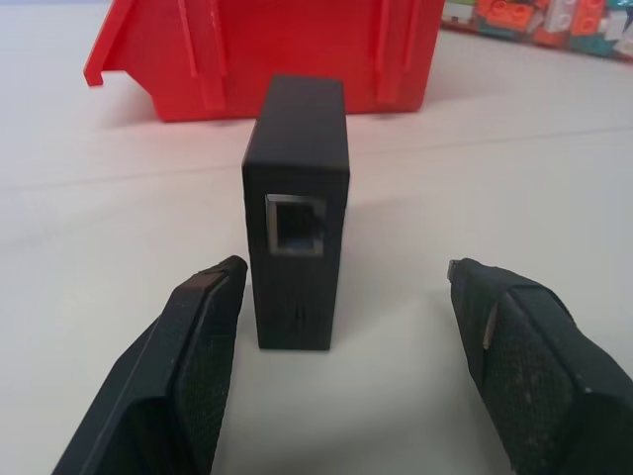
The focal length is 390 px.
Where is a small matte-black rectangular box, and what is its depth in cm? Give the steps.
Pixel: (295, 208)
Opposite edges: (245, 212), (343, 212)
Apparent size = 343 - 245 = 98 px
Real size ≈ 1.9 cm
Distance from the camera = focal length × real size / apparent size = 390 × 1.9 / 98 = 7.6 cm
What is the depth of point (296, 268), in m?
0.082
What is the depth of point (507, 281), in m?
0.076
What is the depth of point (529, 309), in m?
0.067
